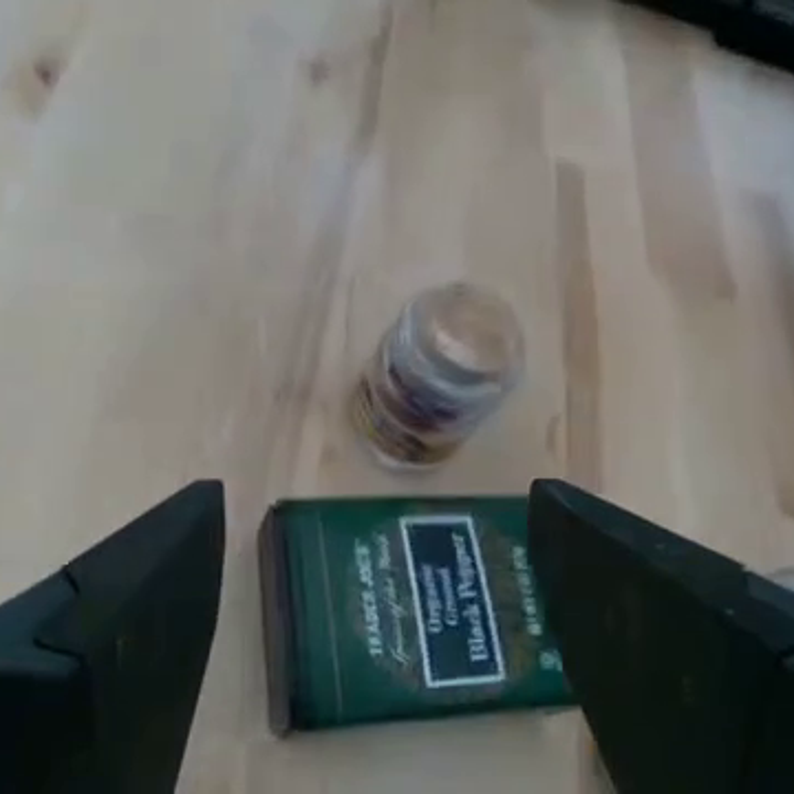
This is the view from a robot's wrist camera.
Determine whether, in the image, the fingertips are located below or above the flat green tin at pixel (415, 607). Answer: The fingertips appear above the flat green tin at pixel (415, 607) in the image.
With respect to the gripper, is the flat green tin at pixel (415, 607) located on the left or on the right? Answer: The answer is right.
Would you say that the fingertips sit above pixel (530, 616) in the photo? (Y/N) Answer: Y.
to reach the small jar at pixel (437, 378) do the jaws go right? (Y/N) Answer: Y.
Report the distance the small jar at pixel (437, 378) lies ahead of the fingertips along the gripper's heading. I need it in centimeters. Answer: 9.2 cm or so.
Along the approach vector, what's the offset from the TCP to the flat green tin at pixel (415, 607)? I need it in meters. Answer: The flat green tin at pixel (415, 607): 0.054 m.
